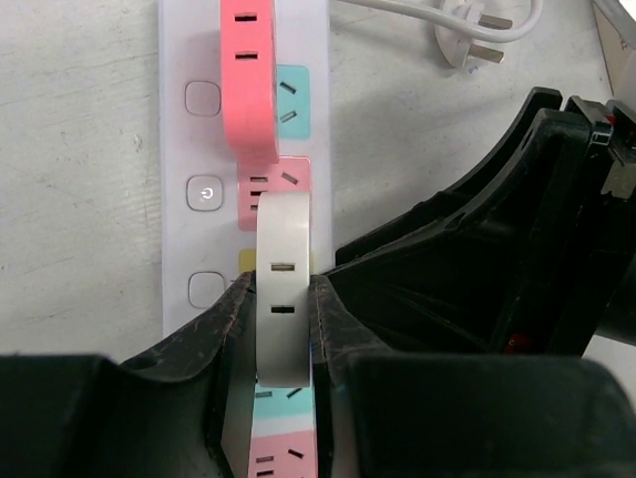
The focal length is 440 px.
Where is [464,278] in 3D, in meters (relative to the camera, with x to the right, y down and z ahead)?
(0.051, 0.014, 0.154)

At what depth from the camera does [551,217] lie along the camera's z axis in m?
0.12

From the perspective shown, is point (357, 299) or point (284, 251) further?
point (357, 299)

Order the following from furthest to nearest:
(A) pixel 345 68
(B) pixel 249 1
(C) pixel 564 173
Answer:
1. (A) pixel 345 68
2. (B) pixel 249 1
3. (C) pixel 564 173

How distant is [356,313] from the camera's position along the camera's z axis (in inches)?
7.40

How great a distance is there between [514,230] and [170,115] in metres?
0.17

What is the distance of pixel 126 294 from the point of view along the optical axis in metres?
0.21

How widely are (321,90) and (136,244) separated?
0.12m

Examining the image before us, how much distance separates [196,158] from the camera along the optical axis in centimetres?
21.6

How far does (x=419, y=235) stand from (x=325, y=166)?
3.33 inches

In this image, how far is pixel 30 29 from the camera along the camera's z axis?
0.20 m

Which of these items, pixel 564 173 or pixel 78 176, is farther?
pixel 78 176

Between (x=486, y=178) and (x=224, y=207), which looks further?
(x=224, y=207)

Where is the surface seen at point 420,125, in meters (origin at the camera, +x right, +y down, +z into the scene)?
(0.059, -0.065, 0.252)

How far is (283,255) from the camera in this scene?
0.430ft

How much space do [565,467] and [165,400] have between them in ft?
0.11

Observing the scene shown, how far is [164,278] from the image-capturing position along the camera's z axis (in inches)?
8.31

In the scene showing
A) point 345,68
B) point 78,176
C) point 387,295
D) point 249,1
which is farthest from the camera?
point 345,68

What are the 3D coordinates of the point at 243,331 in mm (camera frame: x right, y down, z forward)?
(-16, 20, 93)

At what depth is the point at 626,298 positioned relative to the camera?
0.444 ft

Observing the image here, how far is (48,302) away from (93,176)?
0.204 feet

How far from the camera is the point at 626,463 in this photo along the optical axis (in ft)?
0.10
